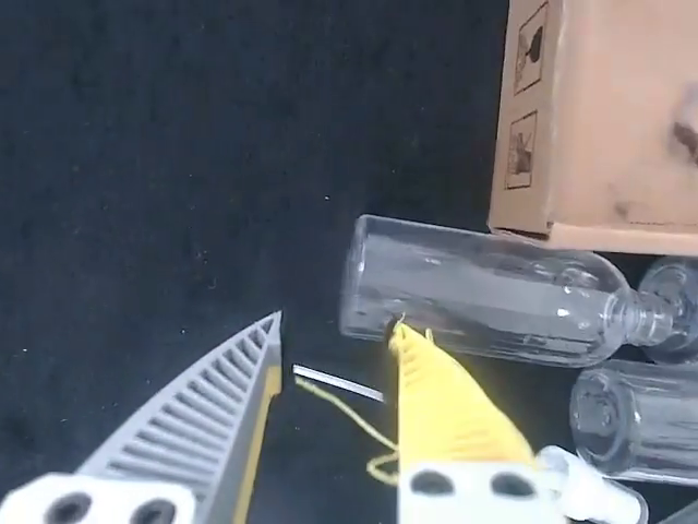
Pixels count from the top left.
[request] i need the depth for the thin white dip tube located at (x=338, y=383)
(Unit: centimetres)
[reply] about 19.4 cm
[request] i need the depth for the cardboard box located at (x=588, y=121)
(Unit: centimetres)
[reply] about 18.3 cm
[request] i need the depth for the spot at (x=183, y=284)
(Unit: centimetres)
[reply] about 18.9 cm
